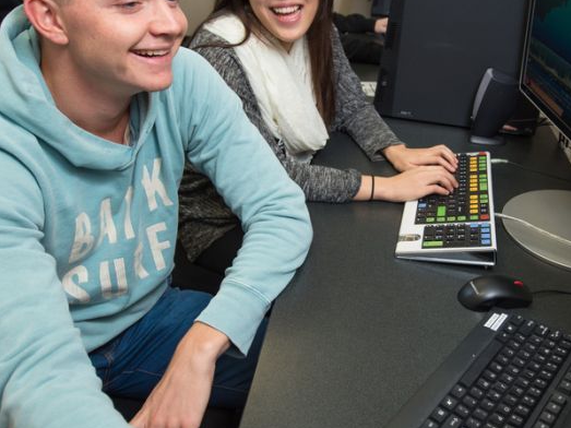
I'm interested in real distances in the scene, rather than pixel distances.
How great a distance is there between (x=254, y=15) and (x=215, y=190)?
429 millimetres

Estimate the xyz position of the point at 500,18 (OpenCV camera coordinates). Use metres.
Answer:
(0.52, -0.47, 1.39)

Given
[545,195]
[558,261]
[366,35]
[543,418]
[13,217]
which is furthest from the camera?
[366,35]

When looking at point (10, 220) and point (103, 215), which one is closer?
point (10, 220)

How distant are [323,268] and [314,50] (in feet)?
2.37

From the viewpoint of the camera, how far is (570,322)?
849 mm

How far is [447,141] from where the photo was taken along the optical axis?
4.86ft

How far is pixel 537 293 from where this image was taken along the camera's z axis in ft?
2.99

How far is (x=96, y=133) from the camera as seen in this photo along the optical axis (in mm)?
1015

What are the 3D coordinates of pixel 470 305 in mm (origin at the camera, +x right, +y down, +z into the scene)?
(271, 133, 874)

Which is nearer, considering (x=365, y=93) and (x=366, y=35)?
(x=365, y=93)

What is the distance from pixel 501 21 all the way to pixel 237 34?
0.63 meters

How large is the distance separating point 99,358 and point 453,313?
60 cm

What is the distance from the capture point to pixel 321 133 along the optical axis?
4.66 feet

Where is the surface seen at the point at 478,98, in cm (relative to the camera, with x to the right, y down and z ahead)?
(48, -29, 145)

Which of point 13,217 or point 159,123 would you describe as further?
point 159,123

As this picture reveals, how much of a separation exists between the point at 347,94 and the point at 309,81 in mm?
110

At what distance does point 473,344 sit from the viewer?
78cm

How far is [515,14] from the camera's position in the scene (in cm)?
138

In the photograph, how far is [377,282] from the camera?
95 centimetres

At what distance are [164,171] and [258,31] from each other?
465 millimetres

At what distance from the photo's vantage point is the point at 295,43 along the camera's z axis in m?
1.50

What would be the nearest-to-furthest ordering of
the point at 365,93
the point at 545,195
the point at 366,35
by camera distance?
1. the point at 545,195
2. the point at 365,93
3. the point at 366,35
